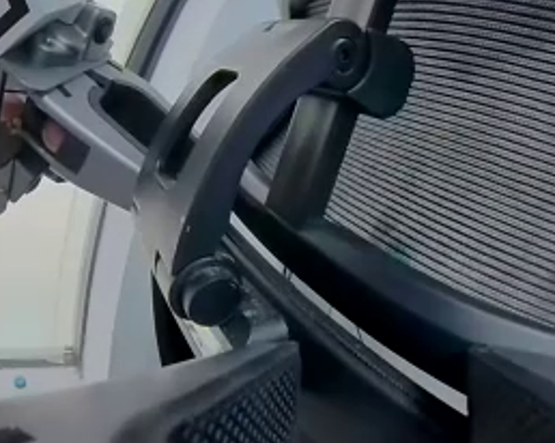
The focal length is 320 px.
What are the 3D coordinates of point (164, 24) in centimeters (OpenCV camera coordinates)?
(-30.2, -46.6, 74.3)

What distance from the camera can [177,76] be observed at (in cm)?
66.5

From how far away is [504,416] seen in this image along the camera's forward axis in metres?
0.064

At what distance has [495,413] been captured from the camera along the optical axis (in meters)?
0.067

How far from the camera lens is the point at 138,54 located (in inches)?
30.07

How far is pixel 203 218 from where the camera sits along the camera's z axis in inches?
4.30

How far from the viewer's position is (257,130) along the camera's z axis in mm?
105

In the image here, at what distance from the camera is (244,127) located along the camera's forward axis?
10.4 cm

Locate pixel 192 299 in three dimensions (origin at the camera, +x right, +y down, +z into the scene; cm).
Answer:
(-2.8, 2.5, 10.8)

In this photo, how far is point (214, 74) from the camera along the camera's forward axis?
0.126 metres

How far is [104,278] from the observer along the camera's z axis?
841 millimetres

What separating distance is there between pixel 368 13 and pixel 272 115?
2.29 inches

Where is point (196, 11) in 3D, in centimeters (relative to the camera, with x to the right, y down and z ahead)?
(-20.4, -45.4, 66.6)
